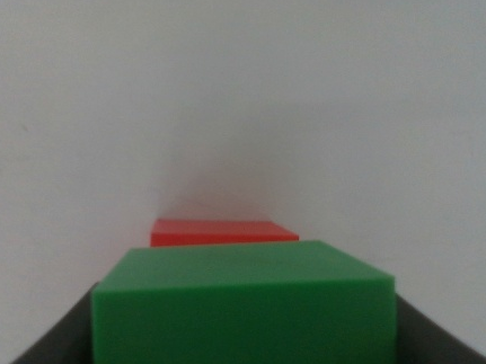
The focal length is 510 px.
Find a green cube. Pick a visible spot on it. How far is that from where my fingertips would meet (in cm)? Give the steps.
Where the fingertips would meet: at (239, 322), depth: about 11.9 cm
Green cube: at (262, 317), depth: about 10.0 cm
Forward = object depth - fingertip depth = 10.0 - 11.9 = -1.9 cm
Right of the fingertips: about 0.4 cm
Down from the fingertips: about -0.6 cm
Distance = sqrt(forward^2 + right^2 + down^2) = sqrt((-1.9)^2 + 0.4^2 + (-0.6)^2) = 2.0 cm
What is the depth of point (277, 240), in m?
0.197
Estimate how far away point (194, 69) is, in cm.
21.3
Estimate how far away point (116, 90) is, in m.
0.208
